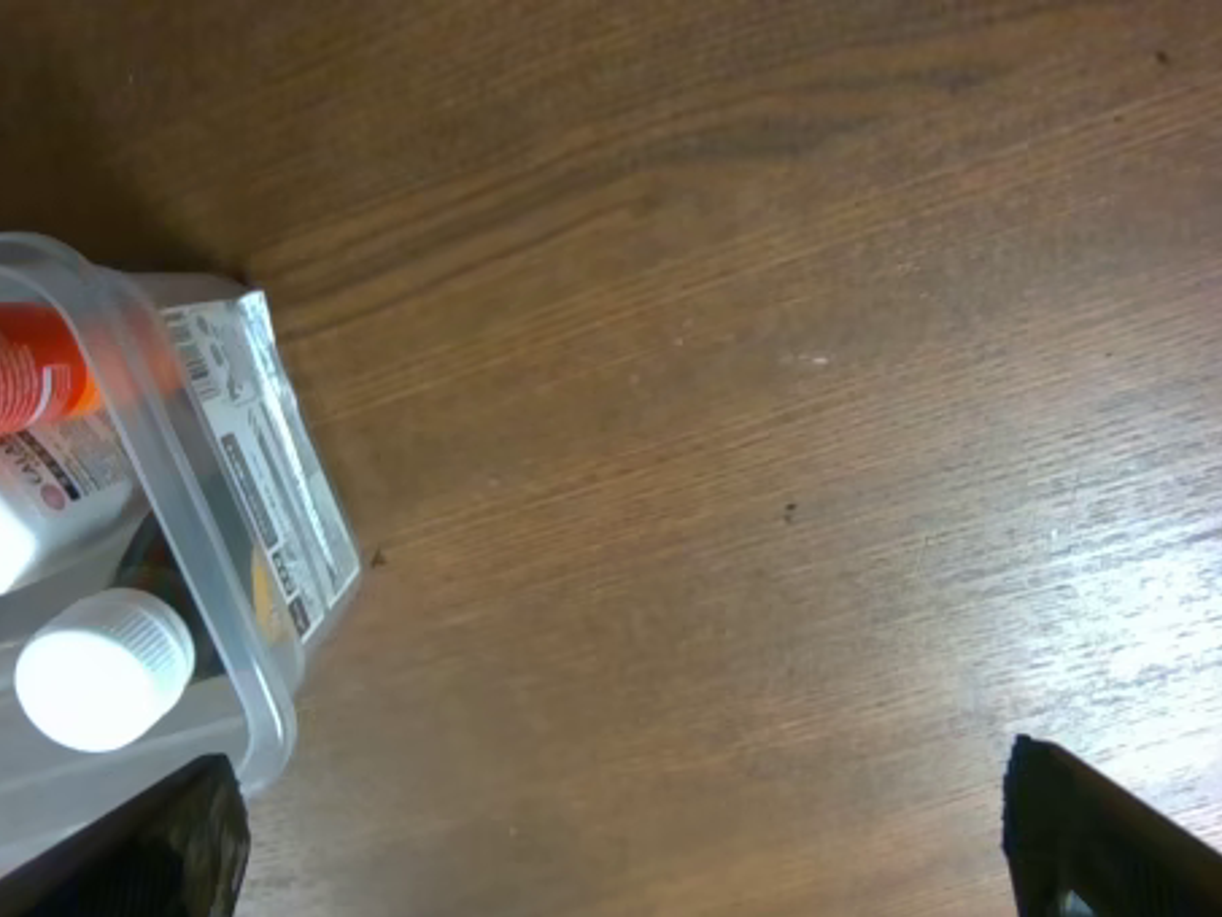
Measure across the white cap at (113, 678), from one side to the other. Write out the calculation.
Real size ≈ 2.9 cm
Edge pixels: (57, 615), (152, 722)
Size in pixels = √((152 − 57)² + (722 − 615)²) = 143 px
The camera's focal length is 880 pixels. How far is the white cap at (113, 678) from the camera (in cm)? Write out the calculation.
Depth = focal length × real size ÷ size in pixels = 880 × 2.9 ÷ 143 = 17.8 cm
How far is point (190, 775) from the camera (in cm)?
8.6
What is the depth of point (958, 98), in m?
0.240
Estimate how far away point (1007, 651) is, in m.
0.284
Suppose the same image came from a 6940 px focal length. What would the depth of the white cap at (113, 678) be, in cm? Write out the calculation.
Depth = focal length × real size ÷ size in pixels = 6940 × 2.9 ÷ 143 = 140.7 cm
